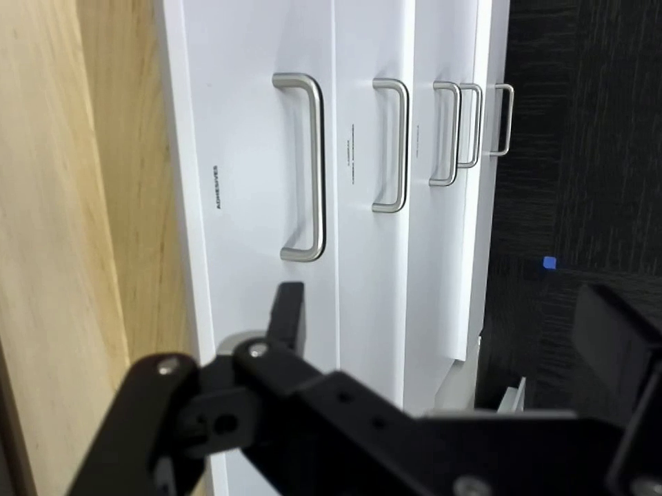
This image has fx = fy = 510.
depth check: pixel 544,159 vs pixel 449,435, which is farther pixel 544,159
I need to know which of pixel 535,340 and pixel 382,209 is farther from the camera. pixel 535,340
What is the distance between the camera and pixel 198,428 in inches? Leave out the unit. 4.4
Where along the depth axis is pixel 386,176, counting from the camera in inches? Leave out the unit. 17.9
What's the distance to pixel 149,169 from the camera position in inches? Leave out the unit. 8.4
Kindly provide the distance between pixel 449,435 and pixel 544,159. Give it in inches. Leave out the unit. 37.4
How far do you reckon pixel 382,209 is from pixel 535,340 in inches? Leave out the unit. 29.1
